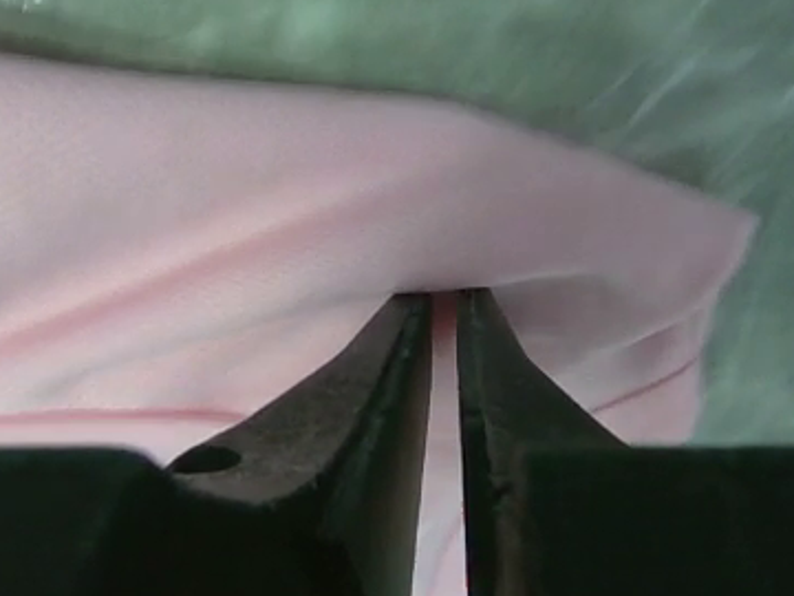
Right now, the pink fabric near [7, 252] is 7 cm from the gripper tips.
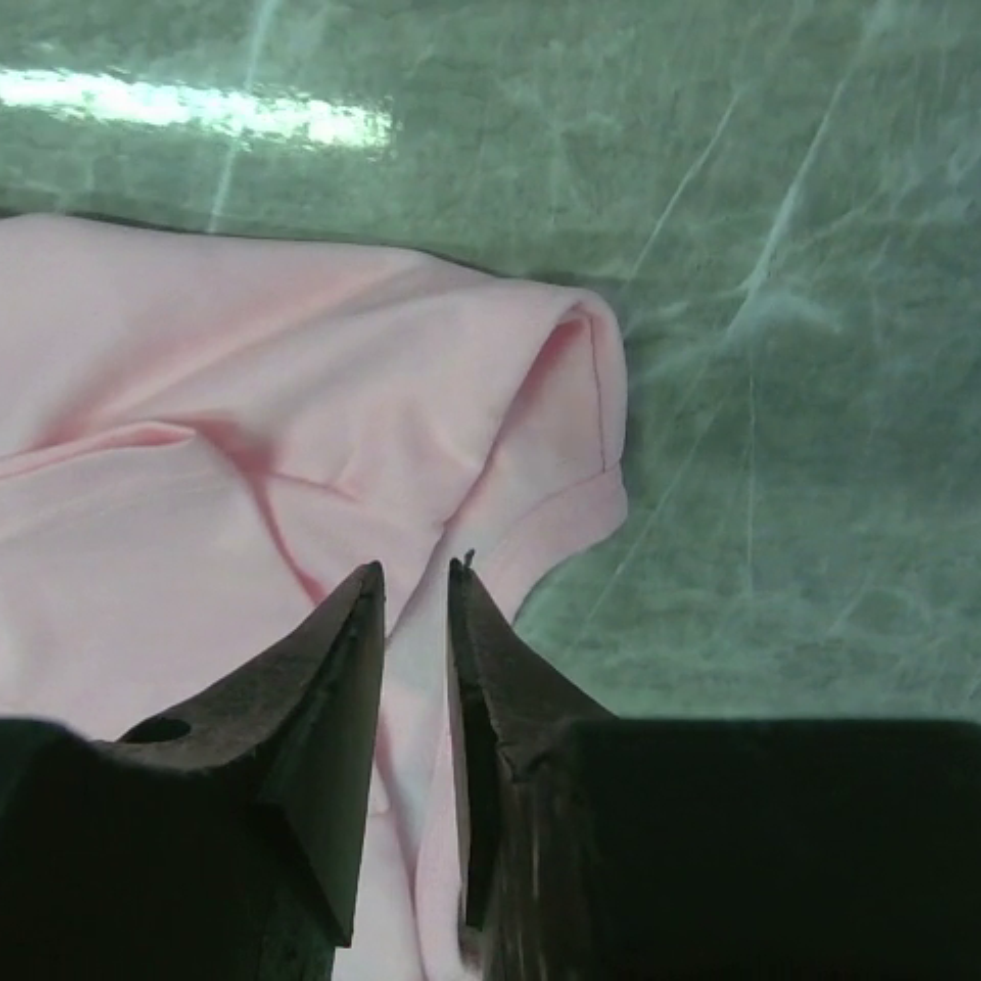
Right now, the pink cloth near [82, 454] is 10 cm from the gripper tips.
